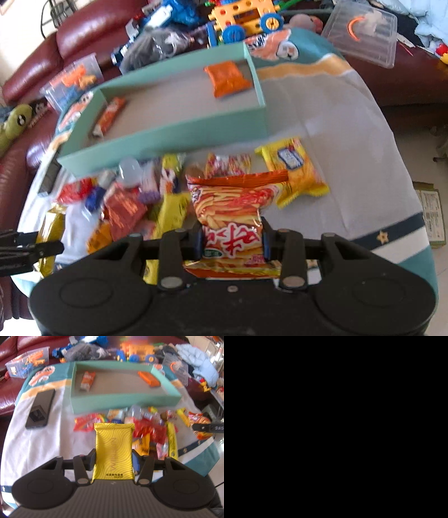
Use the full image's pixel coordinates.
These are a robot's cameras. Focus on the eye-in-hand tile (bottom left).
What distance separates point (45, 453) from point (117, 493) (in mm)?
223

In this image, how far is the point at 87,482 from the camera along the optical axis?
5.9 cm

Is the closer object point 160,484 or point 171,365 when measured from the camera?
point 160,484

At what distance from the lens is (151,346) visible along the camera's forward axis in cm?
51.6

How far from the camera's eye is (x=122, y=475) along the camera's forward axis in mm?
115

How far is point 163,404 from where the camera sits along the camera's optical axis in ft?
1.105

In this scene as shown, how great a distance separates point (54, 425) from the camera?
0.804 ft

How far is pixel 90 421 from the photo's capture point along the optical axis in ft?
0.785

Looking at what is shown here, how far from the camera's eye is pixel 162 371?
51.4 cm

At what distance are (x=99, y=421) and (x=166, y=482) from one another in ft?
0.666

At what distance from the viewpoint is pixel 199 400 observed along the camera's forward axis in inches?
34.35

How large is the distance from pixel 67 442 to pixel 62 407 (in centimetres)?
11.5

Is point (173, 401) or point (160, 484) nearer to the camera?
point (160, 484)

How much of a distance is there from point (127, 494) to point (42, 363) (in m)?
0.863

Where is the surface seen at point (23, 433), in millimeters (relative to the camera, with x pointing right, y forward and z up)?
(-257, 218, -22)

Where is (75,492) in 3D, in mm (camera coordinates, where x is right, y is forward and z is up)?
(-21, 48, -38)

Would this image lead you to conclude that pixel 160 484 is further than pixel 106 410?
No
